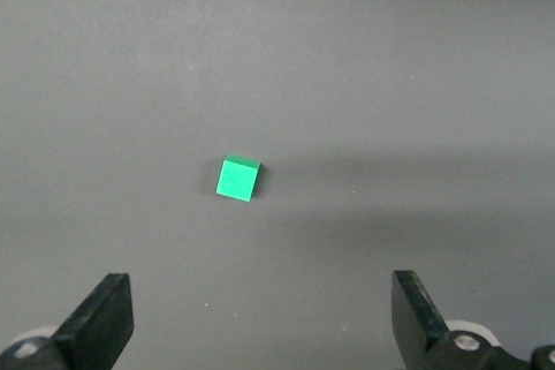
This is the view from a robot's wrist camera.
the green cube located at (237, 179) aperture needed - 1.4 inches
the green cube located at (237, 179) z-depth - 18.0 inches
